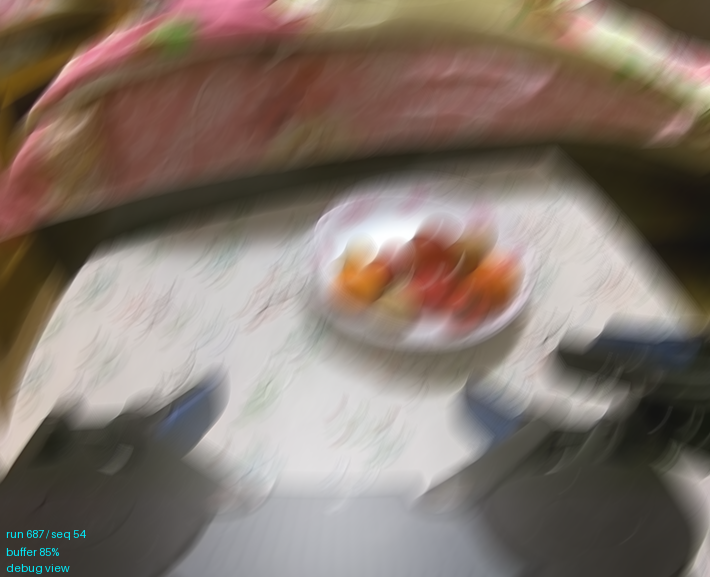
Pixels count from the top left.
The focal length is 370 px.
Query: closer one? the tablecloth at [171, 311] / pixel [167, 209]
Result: the tablecloth at [171, 311]
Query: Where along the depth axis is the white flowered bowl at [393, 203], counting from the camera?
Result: 349 mm
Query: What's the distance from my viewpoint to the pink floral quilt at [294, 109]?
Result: 321 mm
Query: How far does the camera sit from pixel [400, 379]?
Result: 247 mm
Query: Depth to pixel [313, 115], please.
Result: 327 mm
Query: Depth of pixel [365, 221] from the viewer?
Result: 341 mm
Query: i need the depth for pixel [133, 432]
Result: 75 mm
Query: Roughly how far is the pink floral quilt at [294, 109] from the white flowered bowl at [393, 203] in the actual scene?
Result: 132 mm
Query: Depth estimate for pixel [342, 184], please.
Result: 377 mm
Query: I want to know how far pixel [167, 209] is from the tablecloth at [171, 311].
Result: 128 mm
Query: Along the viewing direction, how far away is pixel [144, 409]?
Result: 90 mm
